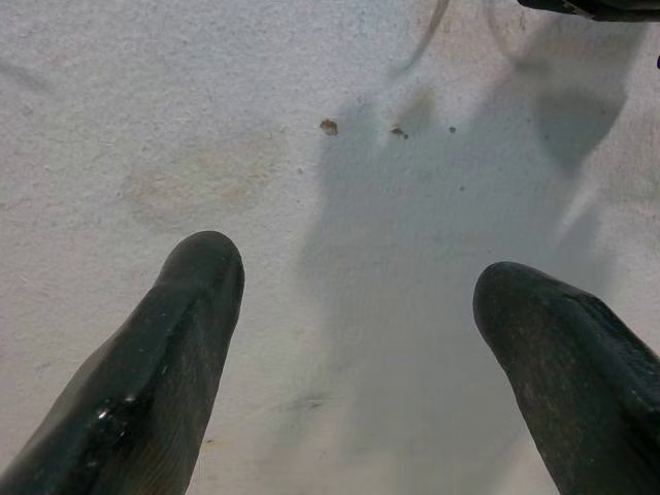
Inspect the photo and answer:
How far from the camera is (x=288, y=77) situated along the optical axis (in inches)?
7.38

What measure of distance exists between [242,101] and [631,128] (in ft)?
0.69

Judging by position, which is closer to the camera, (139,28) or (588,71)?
(139,28)

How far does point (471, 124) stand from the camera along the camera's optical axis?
0.703 feet

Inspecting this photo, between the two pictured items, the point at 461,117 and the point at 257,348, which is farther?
the point at 257,348

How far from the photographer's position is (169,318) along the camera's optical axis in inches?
2.63

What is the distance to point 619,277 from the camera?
0.947 feet

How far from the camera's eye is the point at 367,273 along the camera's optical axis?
0.821 feet

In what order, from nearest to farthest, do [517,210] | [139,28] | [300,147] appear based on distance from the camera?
[139,28], [300,147], [517,210]

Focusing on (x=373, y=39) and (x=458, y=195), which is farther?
(x=458, y=195)

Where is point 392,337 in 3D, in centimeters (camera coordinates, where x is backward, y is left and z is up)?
(-28.0, -3.9, -6.1)

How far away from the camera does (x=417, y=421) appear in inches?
13.04

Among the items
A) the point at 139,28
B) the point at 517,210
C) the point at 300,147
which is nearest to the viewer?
the point at 139,28

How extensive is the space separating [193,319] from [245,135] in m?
0.14

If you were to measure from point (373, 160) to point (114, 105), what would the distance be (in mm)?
121

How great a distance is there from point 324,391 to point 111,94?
0.732ft

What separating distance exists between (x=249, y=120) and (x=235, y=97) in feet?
0.04

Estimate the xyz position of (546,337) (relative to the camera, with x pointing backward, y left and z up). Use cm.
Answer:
(-7.6, -3.9, -1.7)

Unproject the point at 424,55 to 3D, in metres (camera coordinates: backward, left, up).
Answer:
(-0.194, -0.042, 0.089)

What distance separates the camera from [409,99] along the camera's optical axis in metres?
0.20

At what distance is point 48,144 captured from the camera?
183mm

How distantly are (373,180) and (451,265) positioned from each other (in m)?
0.08

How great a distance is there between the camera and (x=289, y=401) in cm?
29.4
